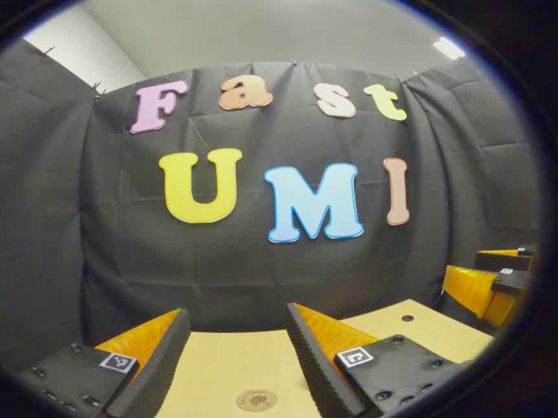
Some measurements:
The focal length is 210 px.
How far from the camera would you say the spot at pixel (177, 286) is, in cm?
69.7 centimeters
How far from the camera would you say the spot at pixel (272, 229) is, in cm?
79.3 centimeters
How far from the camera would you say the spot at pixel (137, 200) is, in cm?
69.6 centimeters
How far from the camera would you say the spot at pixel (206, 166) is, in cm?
77.8 centimeters
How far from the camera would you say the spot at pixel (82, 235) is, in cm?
61.6 centimeters
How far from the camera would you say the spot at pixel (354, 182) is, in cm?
88.1 centimeters
